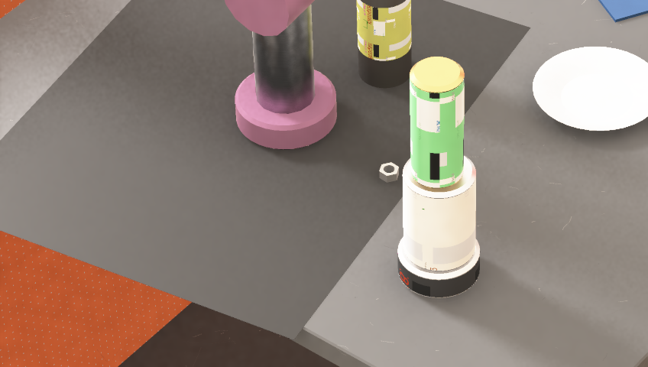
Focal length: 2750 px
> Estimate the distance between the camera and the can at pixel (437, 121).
The can at pixel (437, 121) lies at roughly 2.68 m from the camera.
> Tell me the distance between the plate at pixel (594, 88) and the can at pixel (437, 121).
The real-world distance between the plate at pixel (594, 88) and the can at pixel (437, 121) is approximately 0.43 m.
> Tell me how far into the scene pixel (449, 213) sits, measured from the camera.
The camera is separated from pixel (449, 213) by 2.76 m.
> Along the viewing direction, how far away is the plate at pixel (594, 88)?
The estimated depth of the plate at pixel (594, 88) from the camera is 3.07 m.
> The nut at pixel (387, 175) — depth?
The depth of the nut at pixel (387, 175) is 2.96 m.
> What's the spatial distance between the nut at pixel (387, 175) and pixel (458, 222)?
Measured in 3D, the distance from the nut at pixel (387, 175) to pixel (458, 222) is 0.21 m.
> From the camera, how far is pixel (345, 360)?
In camera coordinates, pixel (345, 360) has a depth of 2.80 m.
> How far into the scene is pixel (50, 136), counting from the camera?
The distance between the lens and pixel (50, 136) is 3.04 m.
